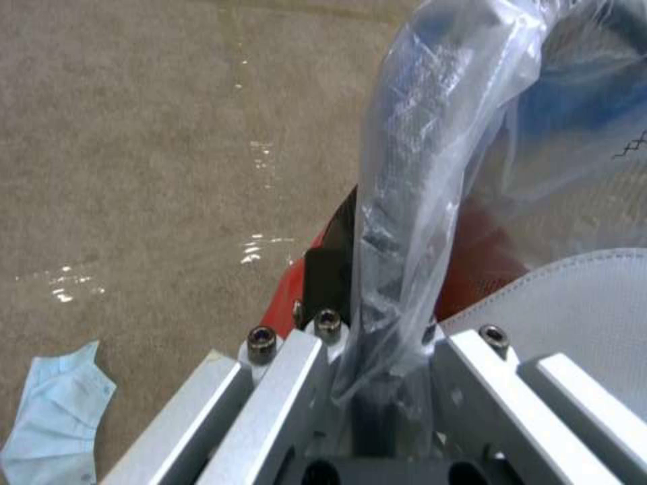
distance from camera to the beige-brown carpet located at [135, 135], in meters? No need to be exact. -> It's about 0.59 meters away.
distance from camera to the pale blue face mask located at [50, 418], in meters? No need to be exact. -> It's about 0.34 meters away.
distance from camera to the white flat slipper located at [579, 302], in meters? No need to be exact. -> It's about 0.16 meters away.
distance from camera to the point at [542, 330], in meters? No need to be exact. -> It's about 0.17 meters away.
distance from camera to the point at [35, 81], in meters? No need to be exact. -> It's about 0.59 meters away.
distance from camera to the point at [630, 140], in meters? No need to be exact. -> It's about 0.15 meters away.
